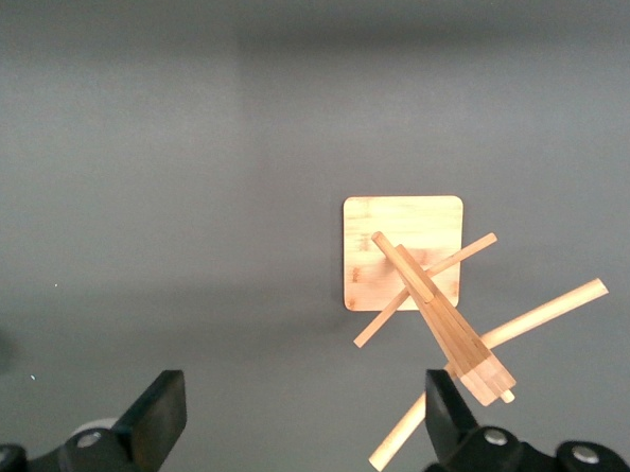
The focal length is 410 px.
> Give the depth of the surface at (x=447, y=120) relative to the camera. Tell me briefly.
About 542 mm from the camera.
> Guess how far the surface at (x=418, y=415) is from the lens. Answer in a sentence.
It's roughly 258 mm from the lens.
> Please report the distance between the lens and the surface at (x=315, y=306). Answer in a sentence.
That's 589 mm.
> I need to know if the surface at (x=93, y=110) is closer than 1000 mm to the camera. (Y/N)
Y.
> Distance of the surface at (x=392, y=39) from the lens? Tell me briefly.
528 mm.
> Tell me how far into the scene the surface at (x=18, y=263) sits, measured from the camera. Tell me briefly.
Close to 594 mm.
